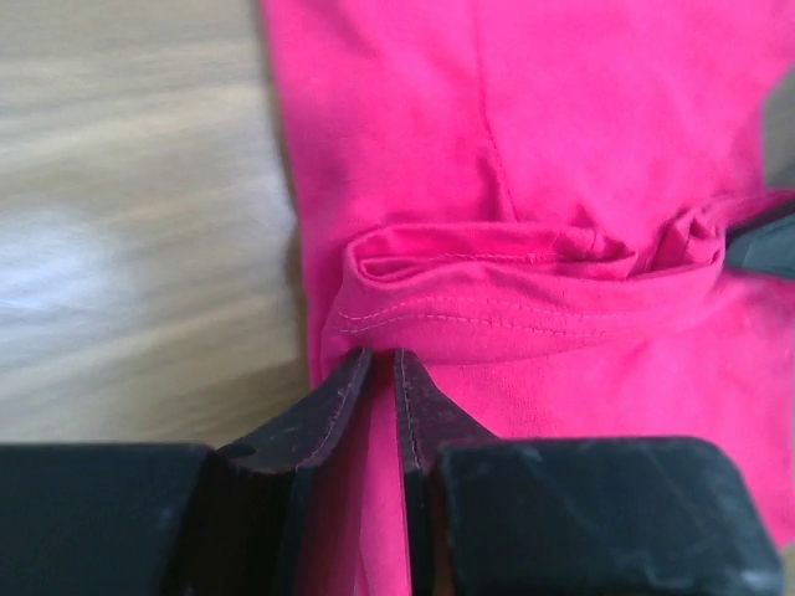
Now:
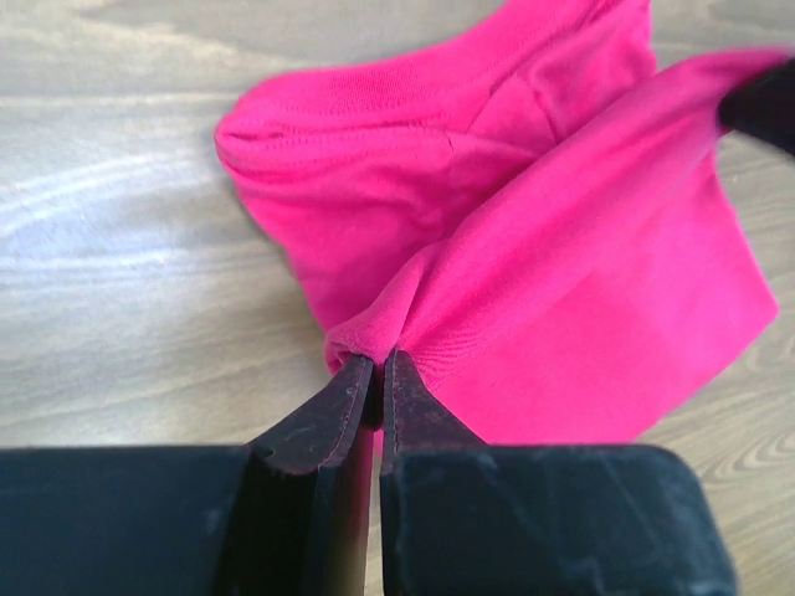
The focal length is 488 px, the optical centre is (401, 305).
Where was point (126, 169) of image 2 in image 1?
out of view
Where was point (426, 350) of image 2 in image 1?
moved
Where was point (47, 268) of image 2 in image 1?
out of view
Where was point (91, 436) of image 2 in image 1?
out of view
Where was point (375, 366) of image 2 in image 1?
moved
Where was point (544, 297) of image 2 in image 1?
hidden
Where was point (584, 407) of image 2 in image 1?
hidden
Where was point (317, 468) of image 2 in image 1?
on the gripper
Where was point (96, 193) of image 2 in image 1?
out of view
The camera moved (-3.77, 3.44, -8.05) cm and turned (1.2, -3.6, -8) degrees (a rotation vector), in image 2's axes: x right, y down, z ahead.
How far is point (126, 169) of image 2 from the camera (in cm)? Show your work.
Match in image 1: out of view, so can't triangulate
Depth by eye: about 18.0 cm
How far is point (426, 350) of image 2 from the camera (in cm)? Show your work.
Match in image 1: it moved, so can't triangulate
Depth by eye: about 15.4 cm
